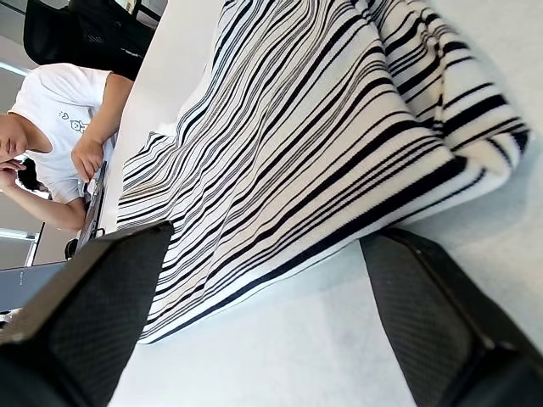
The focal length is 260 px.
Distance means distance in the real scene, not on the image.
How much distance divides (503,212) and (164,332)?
8.06 inches

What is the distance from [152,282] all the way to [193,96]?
8.66 inches

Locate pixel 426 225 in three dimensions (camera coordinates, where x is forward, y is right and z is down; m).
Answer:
(0.080, 0.048, 0.003)

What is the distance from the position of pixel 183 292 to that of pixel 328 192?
0.438 feet

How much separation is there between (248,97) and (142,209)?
18.5 centimetres

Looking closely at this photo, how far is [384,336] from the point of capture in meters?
0.085

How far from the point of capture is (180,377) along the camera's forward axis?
0.542 feet

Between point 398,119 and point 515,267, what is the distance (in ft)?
0.172

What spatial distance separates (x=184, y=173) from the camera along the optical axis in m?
0.236

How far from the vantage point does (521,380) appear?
41 millimetres

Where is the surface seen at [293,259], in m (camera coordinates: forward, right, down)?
(0.105, 0.008, 0.017)

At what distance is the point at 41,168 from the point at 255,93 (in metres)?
1.079

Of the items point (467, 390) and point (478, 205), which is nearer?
point (467, 390)

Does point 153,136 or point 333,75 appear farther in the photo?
point 153,136

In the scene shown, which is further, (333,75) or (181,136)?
(181,136)

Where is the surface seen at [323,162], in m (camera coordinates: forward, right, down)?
(0.104, 0.020, -0.022)

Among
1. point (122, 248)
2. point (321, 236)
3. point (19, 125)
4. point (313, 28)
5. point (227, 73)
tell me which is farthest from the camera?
point (19, 125)

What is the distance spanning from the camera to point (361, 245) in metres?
0.093

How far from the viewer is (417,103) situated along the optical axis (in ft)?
0.290

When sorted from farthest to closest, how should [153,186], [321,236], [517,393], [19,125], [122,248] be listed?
[19,125] > [153,186] > [321,236] > [122,248] > [517,393]

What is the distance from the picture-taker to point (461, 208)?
0.250ft

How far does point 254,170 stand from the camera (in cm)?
14.6

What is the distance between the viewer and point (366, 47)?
101mm
